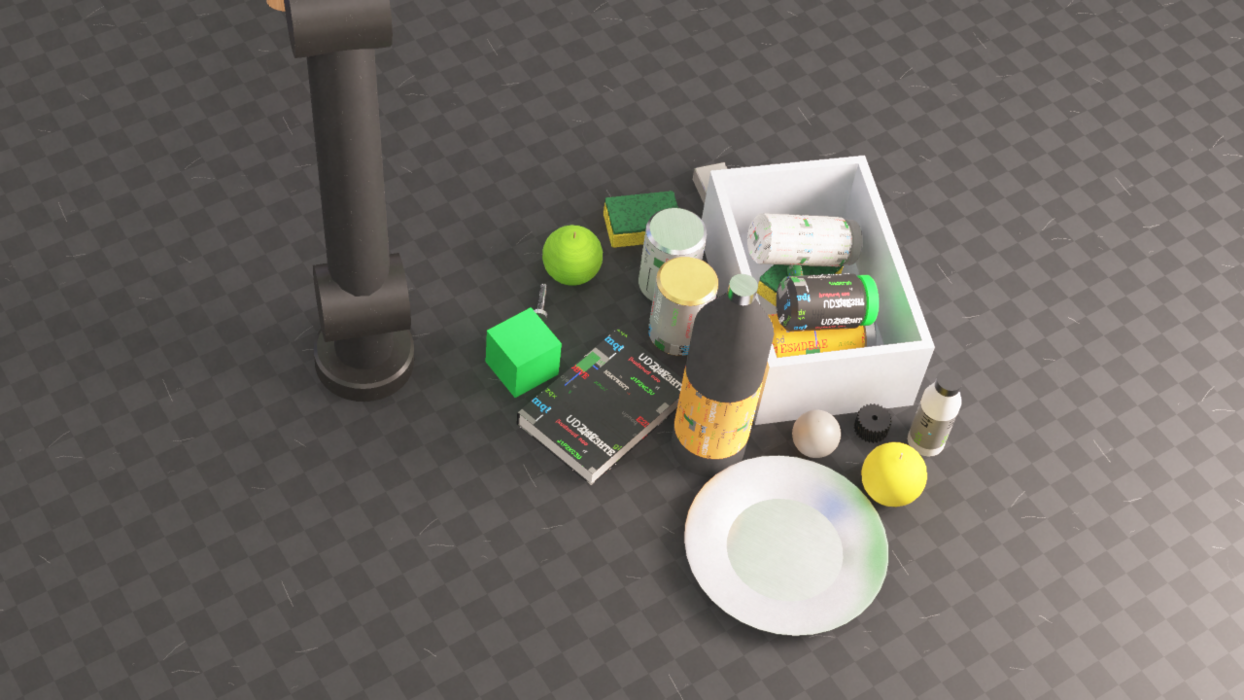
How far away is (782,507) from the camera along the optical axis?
7.123ft

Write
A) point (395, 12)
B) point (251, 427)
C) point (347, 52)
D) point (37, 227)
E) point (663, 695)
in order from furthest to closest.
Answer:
point (395, 12), point (37, 227), point (251, 427), point (663, 695), point (347, 52)

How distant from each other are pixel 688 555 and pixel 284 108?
84.3 centimetres

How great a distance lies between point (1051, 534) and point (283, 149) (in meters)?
1.084

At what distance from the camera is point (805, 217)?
230.1cm

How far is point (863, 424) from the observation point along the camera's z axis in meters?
2.225

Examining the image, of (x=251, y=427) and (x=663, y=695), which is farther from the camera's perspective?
(x=251, y=427)

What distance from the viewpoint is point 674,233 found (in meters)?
2.261

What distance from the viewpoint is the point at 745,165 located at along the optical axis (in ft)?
8.148

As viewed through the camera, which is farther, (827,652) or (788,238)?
(788,238)

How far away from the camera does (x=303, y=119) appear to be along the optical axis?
8.089 ft

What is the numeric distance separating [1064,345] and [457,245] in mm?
775

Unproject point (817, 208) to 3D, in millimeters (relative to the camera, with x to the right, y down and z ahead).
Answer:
(251, -181, 2400)

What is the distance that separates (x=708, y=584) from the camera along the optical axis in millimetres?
2089

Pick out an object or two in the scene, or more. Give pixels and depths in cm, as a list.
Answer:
- book [603, 406]: 220.6 cm
- jar [804, 240]: 228.2 cm

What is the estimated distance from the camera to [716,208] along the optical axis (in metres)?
2.303

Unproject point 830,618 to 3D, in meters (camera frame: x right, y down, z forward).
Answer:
(0.232, 0.299, 2.078)

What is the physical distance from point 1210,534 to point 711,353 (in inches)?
26.17
